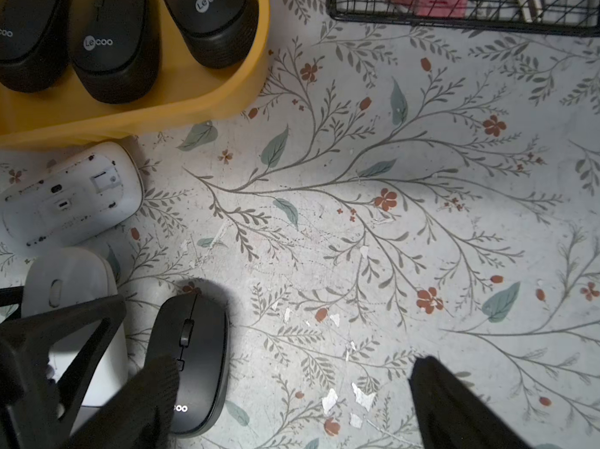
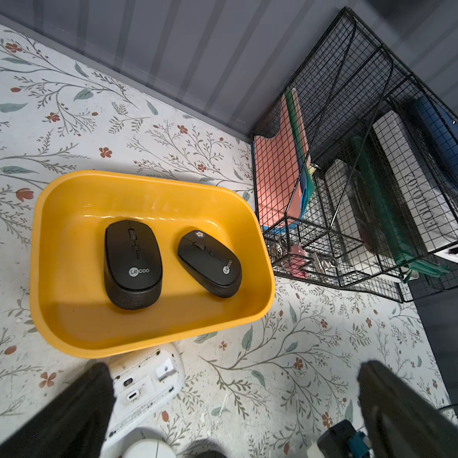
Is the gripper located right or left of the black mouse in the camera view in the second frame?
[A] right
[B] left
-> A
